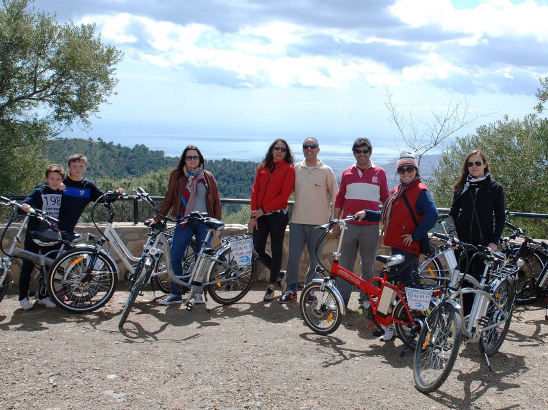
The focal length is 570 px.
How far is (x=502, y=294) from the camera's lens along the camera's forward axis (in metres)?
4.74

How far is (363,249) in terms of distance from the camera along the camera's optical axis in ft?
18.9

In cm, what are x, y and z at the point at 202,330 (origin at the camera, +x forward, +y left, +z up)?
(529, 67, -118)

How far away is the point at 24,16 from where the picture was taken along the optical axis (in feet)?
60.3

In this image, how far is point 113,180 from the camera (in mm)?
32938

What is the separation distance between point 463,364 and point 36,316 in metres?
3.98

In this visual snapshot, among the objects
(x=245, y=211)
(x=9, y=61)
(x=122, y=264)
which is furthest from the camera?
(x=245, y=211)

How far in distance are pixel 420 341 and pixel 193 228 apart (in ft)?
9.59

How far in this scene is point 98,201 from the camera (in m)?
5.91

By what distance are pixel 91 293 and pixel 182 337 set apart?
4.24 ft

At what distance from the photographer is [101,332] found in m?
5.09

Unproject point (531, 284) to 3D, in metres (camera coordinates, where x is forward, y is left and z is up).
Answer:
(6.30, -2.87, -0.88)

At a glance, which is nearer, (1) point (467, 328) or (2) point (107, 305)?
(1) point (467, 328)

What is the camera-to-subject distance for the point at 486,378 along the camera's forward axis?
166 inches

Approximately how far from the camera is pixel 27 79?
18922 mm

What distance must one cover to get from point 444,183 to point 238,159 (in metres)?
16.6

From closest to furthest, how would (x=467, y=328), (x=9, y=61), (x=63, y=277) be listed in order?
(x=467, y=328), (x=63, y=277), (x=9, y=61)

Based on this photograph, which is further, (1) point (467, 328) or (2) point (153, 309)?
(2) point (153, 309)

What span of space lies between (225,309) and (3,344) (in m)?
2.20

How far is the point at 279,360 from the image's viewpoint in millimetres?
4496

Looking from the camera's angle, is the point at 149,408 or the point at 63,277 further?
the point at 63,277

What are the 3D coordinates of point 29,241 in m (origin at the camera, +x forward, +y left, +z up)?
(5.83, 2.52, -0.38)

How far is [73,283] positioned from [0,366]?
1.49 meters
